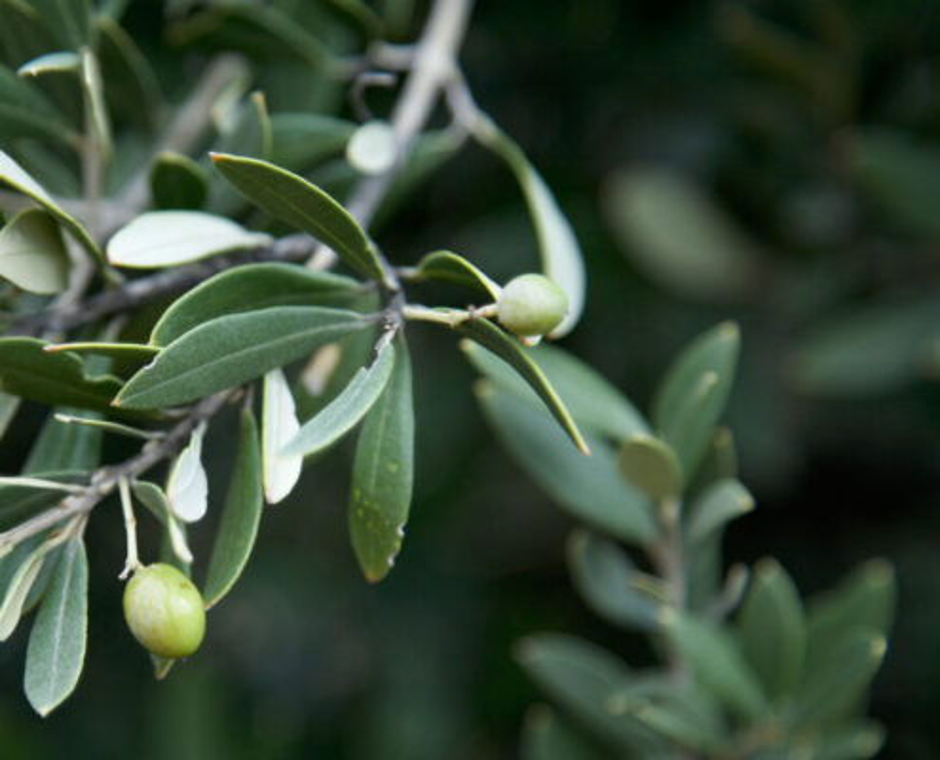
Q: Guess how far the narrow green leaf @ column 234, row 352 is from the lens. (Unit: mm) A rough figure will do.
A: 292 millimetres
Q: Guess how far the green olive @ column 164, row 610 is from the lens. (Unit: mm) A rough figure will do.
A: 276 millimetres
Q: Guess how far pixel column 76, row 18 is from the lens. (Unit: mm) A rough figure will do.
A: 370 millimetres
Q: Guess how far pixel column 73, row 569 is from the lens. (Unit: mm) A rough figure will do.
A: 292 millimetres
Q: Guess how far pixel column 665, row 464 is from the lens. (Unit: mm) A rough figure will do.
A: 366 millimetres
